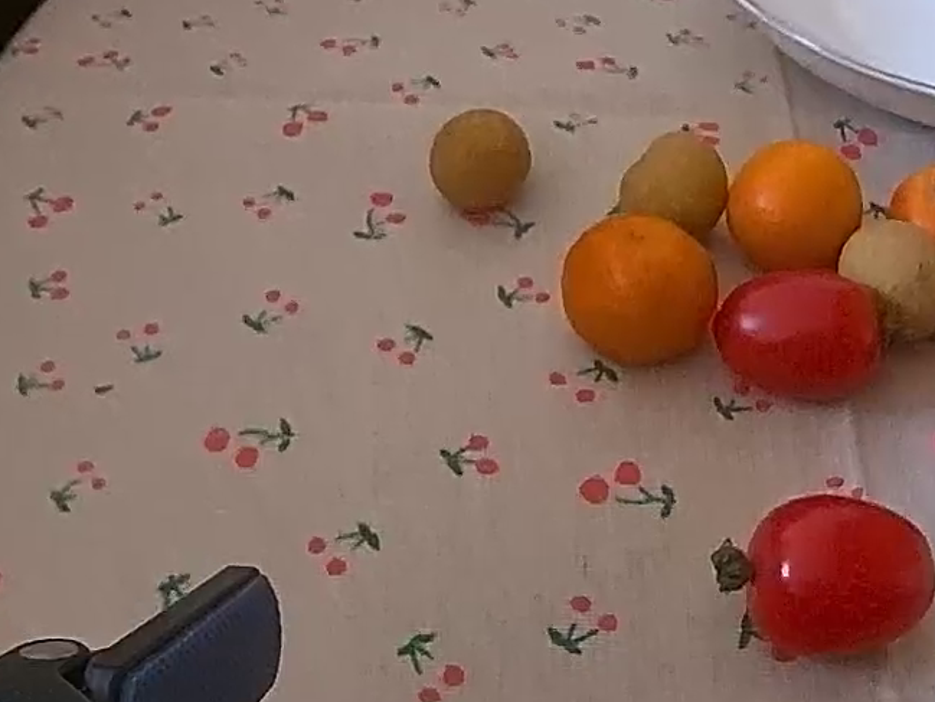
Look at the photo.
Tallying items from right to left across the image, does the oval tomato located at x=791, y=332 get tallied before the orange located at x=640, y=280?
Yes.
If the oval tomato located at x=791, y=332 tows the orange located at x=640, y=280 behind it, which way is the pair heading in the image, right or left?
Right.
